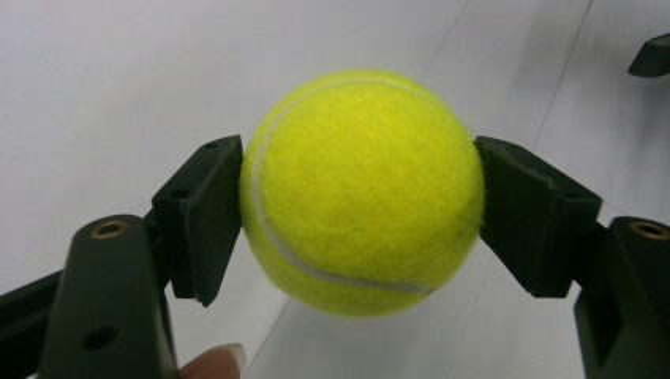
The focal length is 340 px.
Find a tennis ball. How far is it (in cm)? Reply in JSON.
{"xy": [361, 185], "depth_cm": 8.2}
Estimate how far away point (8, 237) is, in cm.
17.8
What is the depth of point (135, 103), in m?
0.22
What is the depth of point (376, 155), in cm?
8.3
